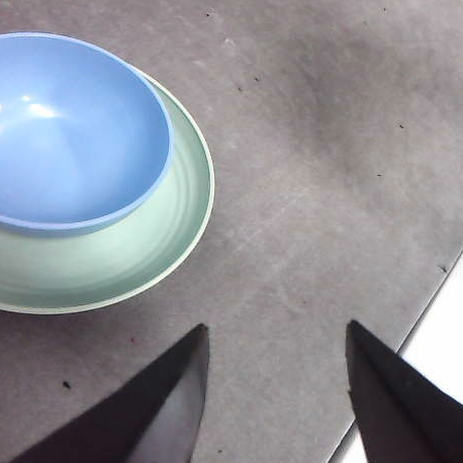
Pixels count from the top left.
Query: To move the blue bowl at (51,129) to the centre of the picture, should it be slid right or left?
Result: right
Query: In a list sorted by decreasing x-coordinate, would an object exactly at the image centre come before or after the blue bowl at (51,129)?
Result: before
